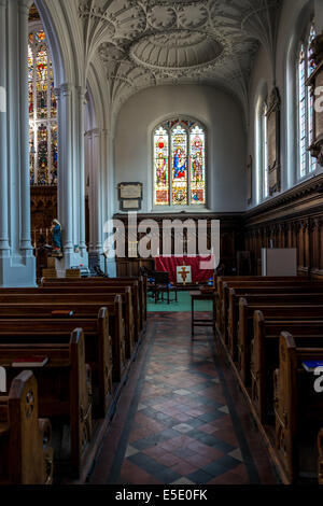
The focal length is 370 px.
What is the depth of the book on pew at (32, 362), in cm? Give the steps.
Endpoints: (11, 363), (47, 361)
Real size ≈ 24.6 cm
Apparent size = √((47 − 11)² + (363 − 361)²) = 36 px
Depth = focal length × real size ÷ apparent size = 370 × 24.6 ÷ 36 = 252.8 cm
